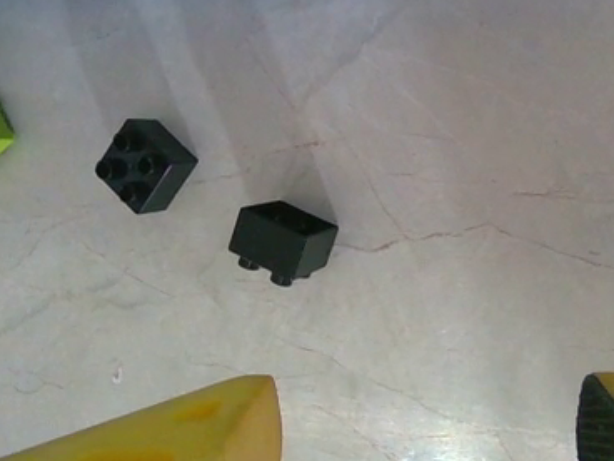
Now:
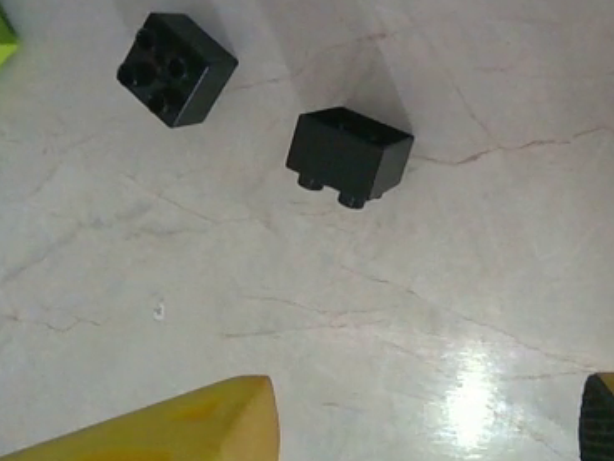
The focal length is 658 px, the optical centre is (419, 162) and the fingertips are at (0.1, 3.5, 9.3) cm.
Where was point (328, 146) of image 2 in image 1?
[263, 234]
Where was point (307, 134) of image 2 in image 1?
[247, 223]
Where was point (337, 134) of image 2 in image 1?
[271, 224]
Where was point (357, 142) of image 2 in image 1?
[286, 231]
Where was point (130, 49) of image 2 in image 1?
[108, 148]
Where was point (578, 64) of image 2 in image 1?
[467, 172]
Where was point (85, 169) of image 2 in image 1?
[62, 247]
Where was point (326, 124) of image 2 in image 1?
[262, 216]
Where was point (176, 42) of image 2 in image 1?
[146, 143]
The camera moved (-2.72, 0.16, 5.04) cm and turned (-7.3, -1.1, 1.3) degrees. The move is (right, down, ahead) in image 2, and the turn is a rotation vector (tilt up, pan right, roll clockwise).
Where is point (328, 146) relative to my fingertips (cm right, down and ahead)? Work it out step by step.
Match in image 1: (263, 234)
Lens distortion: small
With the camera's turn undone = (263, 234) rotated by (7.3, 1.1, -1.3) degrees = (278, 153)
Shift in x = 278 - 328 = -50 px
Pixels from centre = 278 - 419 = -141 px
Depth = (focal length × move right - pixels from centre × move ahead) / shift = (658 × (-2.72) - (-141) × 5.04) / (-50) = (-1789.76 - (-710.64)) / (-50) = -1079.12 / (-50) = 21.6 cm
Right of the camera = (x - centre x) × depth / focal length = (328 - 419) × 21.6 / 658 = -3.0 cm
Down from the camera = (y - centre y) × depth / focal length = (146 - 162) × 21.6 / 658 = -0.5 cm
Offset = (right, down, depth) - fingertips = (-3.0, -0.5, 21.6) - (0.1, 3.5, 9.3) = (-3.1, -4.0, 12.3) cm
Would the fingertips close on that exact spot? no
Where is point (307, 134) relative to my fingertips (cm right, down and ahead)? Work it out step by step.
Match in image 1: (247, 223)
Lens distortion: small
With the camera's turn undone = (247, 223) rotated by (7.3, 1.1, -1.3) degrees = (262, 143)
Shift in x = 262 - 307 = -45 px
Pixels from centre = 262 - 419 = -157 px
Depth = (focal length × move right - pixels from centre × move ahead) / shift = (658 × (-2.72) - (-157) × 5.04) / (-45) = (-1789.76 - (-791.28)) / (-45) = -998.48 / (-45) = 22.2 cm
Right of the camera = (x - centre x) × depth / focal length = (307 - 419) × 22.2 / 658 = -3.8 cm
Down from the camera = (y - centre y) × depth / focal length = (134 - 162) × 22.2 / 658 = -0.9 cm
Offset = (right, down, depth) - fingertips = (-3.8, -0.9, 22.2) - (0.1, 3.5, 9.3) = (-3.9, -4.4, 12.9) cm
Would the fingertips close on that exact spot? no
